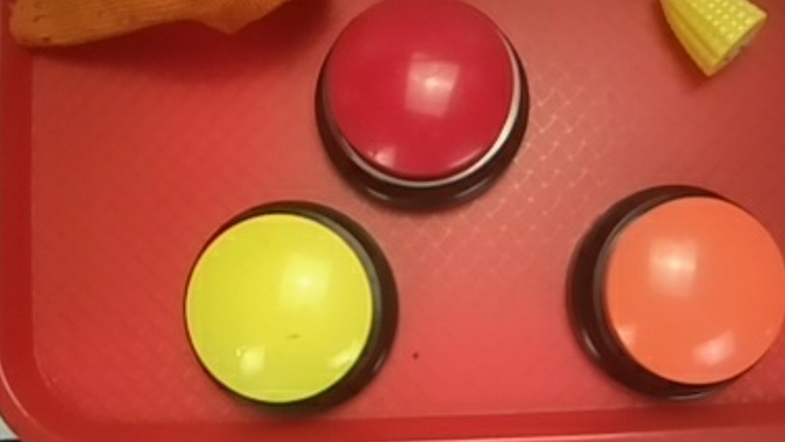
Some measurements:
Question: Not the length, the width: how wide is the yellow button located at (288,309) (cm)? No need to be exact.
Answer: 8 centimetres

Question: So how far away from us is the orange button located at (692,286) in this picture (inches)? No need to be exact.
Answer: 10 inches

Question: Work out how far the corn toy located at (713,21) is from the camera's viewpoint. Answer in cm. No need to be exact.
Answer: 26 centimetres

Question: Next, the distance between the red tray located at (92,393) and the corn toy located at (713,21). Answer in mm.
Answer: 290 millimetres

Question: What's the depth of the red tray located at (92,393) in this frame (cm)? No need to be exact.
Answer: 28 centimetres

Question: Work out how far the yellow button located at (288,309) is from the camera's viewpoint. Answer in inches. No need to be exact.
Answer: 10 inches

